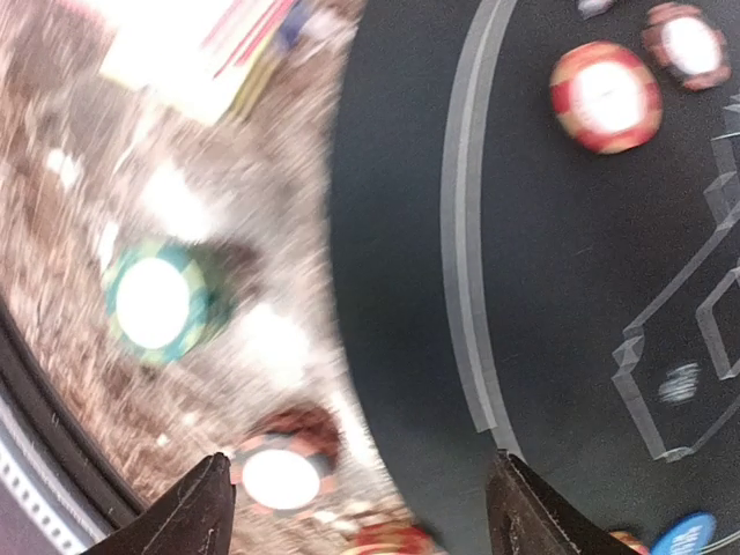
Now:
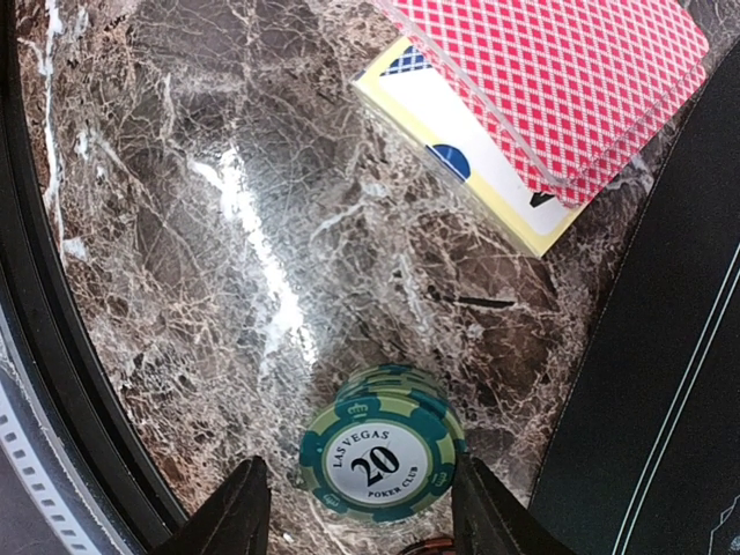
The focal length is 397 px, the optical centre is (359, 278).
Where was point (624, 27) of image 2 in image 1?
out of view
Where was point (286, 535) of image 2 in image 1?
[161, 437]
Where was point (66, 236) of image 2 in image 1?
out of view
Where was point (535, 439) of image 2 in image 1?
[316, 281]
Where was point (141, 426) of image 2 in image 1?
[50, 365]
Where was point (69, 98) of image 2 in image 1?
out of view
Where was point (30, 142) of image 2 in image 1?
out of view
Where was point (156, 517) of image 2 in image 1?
[79, 454]
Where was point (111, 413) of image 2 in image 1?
[32, 363]
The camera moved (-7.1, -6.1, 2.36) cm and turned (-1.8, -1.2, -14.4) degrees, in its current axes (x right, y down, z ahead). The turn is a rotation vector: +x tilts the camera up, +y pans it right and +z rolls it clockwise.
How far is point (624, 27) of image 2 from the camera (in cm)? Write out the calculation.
Match in image 1: out of view, so can't triangulate
Estimated depth ~ 6.5 cm
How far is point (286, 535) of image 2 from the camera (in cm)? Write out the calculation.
Match in image 1: (161, 437)
Lens distortion: too large to triangulate
Estimated depth ~ 13.5 cm
